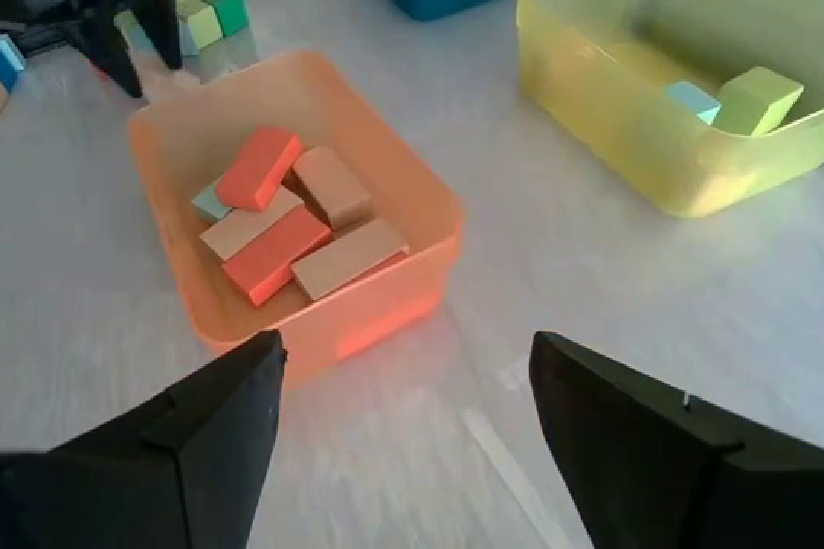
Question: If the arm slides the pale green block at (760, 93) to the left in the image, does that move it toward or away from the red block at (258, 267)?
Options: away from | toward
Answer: toward

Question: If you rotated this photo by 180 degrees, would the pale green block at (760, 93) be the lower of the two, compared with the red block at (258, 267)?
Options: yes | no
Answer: yes

